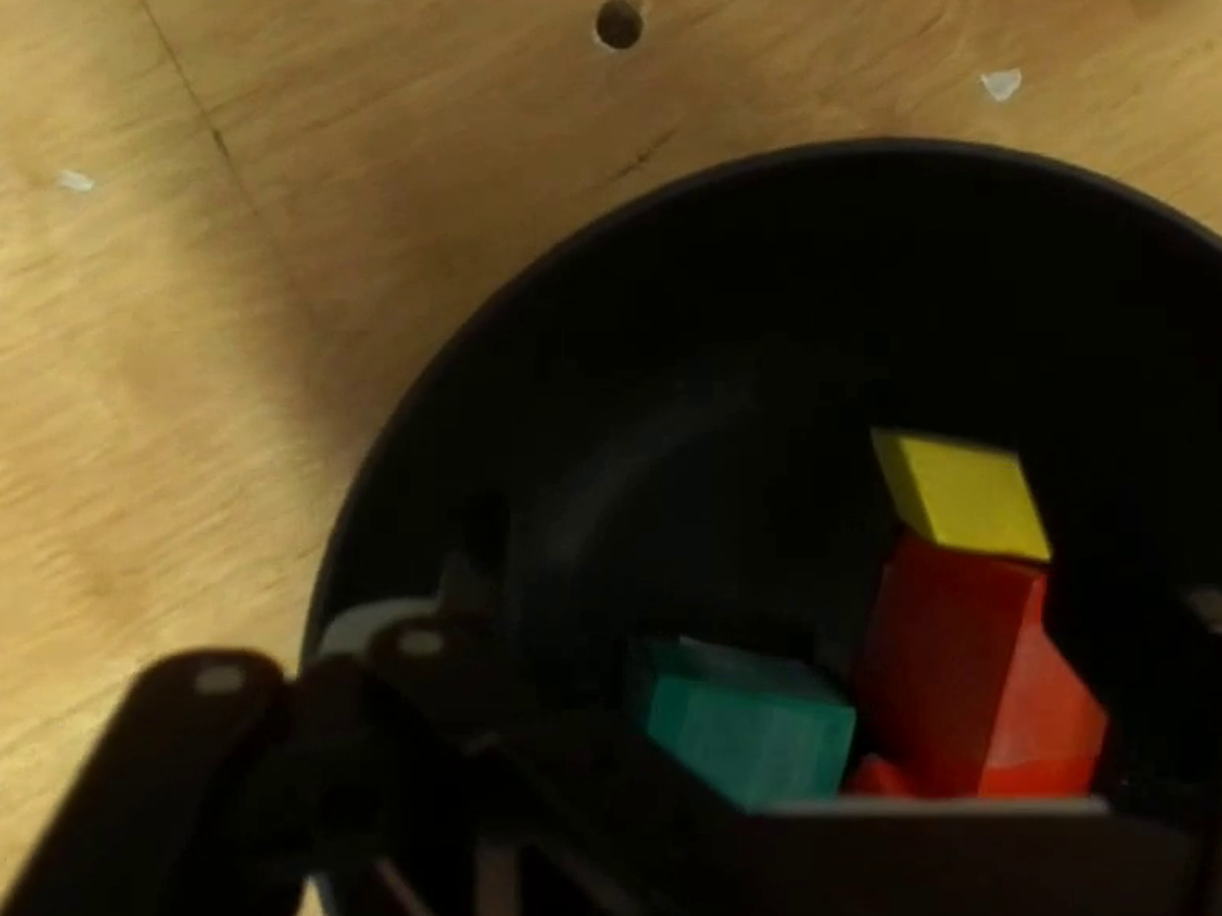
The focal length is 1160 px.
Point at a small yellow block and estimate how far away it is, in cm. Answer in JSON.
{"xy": [972, 502], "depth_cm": 21.2}
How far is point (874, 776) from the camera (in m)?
0.21
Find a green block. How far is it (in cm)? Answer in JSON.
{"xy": [754, 737], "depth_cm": 20.5}
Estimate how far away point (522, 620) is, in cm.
22.4
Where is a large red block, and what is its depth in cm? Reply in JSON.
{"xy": [948, 673], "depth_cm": 20.4}
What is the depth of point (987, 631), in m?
0.20
